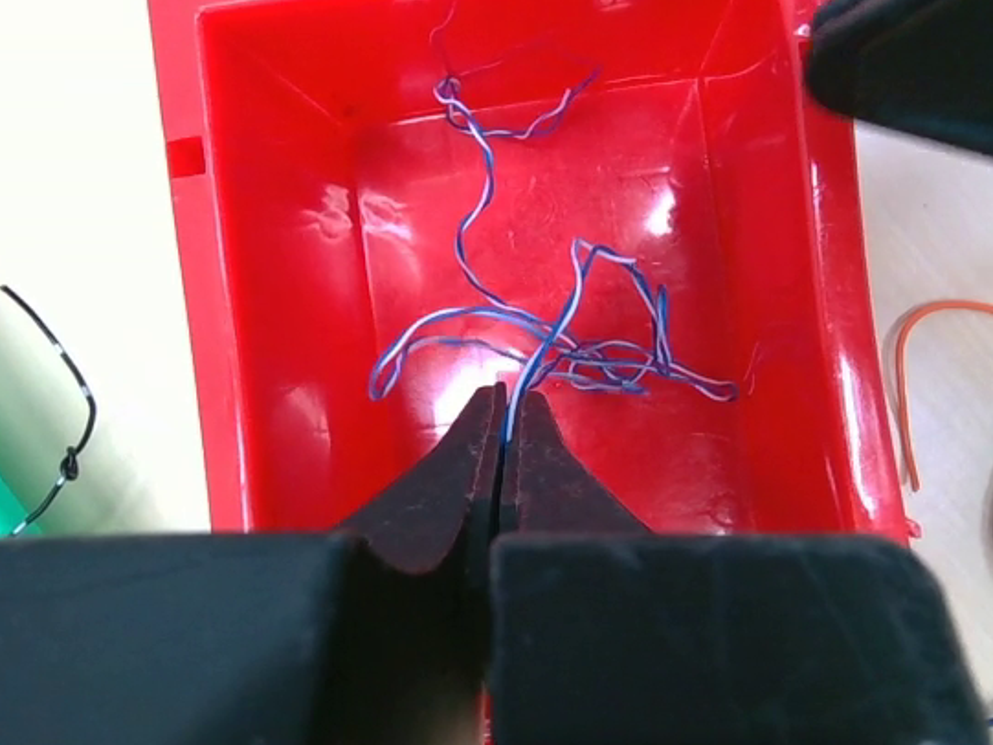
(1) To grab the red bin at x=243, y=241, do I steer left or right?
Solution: That's left.
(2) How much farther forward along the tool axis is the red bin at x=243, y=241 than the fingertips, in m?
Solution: Around 0.014 m forward.
